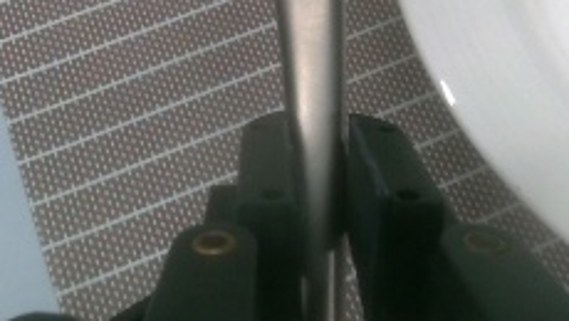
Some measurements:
Give me the depth of the striped placemat at pixel <152, 62>. (Unit: inches) Digits only.
Answer: 6.1
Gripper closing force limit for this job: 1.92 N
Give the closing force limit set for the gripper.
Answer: The closing force limit is 1.92 N.
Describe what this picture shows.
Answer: A dark gripper holds a shiny metal handle above a brown placemat with pale stripes, with part of a smooth white round object at the right.
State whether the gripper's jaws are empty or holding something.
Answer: The jaws are holding a metal handle.
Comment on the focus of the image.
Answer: Somewhat blurry, especially up close
